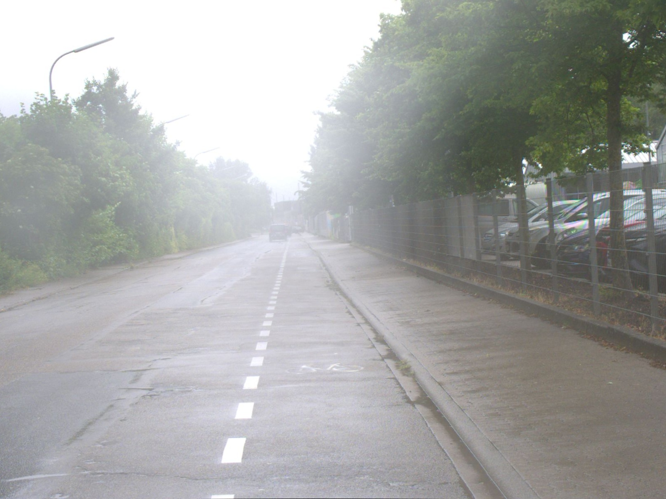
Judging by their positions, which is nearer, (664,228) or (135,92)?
(664,228)

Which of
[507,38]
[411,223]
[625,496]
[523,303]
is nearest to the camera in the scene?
[625,496]

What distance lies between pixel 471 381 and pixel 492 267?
1357 cm

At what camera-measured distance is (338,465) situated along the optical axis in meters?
8.68

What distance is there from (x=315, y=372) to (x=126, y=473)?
17.8ft

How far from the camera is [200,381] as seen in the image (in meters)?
13.4

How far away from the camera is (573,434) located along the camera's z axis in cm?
915

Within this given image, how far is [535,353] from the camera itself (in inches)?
543

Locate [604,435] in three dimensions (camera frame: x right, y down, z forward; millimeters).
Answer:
(1713, 1167, 9035)

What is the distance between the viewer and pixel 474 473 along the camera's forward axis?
27.2ft

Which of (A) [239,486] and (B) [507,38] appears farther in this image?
(B) [507,38]

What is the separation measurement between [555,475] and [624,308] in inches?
325

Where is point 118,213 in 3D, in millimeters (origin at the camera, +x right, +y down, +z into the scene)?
(-9222, -1523, 61310)

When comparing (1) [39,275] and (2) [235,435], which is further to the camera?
(1) [39,275]

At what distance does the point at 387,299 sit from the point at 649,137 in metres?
7.97

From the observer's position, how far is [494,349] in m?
14.6

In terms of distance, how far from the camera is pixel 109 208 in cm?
5829

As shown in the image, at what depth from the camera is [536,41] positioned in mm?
17101

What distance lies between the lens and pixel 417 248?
4353cm

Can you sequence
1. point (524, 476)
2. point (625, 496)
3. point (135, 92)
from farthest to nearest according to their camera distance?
1. point (135, 92)
2. point (524, 476)
3. point (625, 496)

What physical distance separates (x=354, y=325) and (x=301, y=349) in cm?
321

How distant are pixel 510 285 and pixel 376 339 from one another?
6.36 m

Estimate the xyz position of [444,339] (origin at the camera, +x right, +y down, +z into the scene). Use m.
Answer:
(1.26, 1.01, 16.21)
